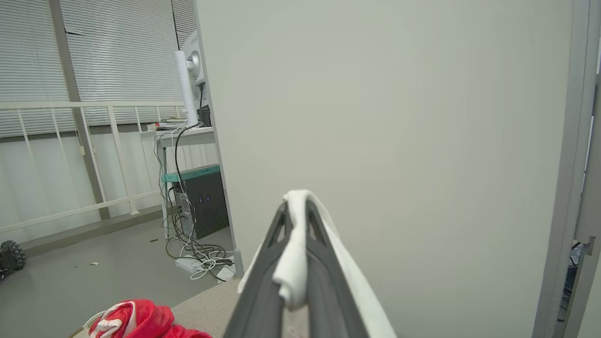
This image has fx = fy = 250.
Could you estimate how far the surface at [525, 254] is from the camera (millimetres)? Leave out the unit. 421
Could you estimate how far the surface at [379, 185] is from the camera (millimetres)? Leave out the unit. 563
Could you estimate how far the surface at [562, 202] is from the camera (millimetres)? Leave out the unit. 382
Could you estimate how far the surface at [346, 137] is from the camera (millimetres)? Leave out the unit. 589
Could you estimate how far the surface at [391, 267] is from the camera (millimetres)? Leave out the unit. 574
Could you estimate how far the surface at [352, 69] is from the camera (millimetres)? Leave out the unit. 534
